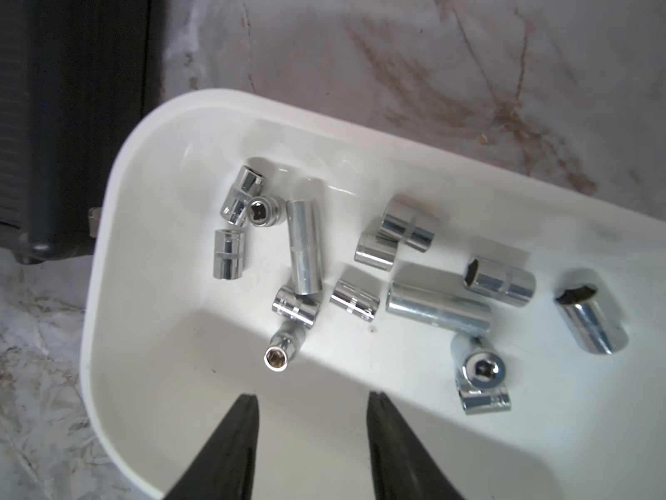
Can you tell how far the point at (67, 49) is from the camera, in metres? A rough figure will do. 0.11
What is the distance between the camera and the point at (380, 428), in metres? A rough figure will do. 0.08
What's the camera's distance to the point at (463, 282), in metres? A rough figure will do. 0.15
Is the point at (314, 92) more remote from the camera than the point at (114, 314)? Yes.
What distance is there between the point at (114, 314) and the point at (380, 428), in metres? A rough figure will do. 0.12
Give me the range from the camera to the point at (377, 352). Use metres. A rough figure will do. 0.16
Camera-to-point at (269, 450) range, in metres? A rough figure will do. 0.15
